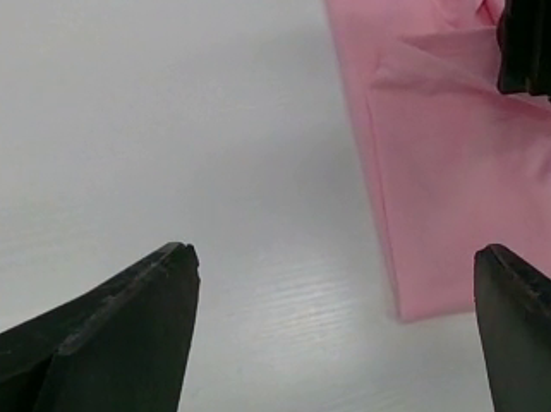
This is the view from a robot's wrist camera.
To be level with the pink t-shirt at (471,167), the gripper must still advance 21 cm.
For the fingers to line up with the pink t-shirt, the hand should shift 8 cm to the right.
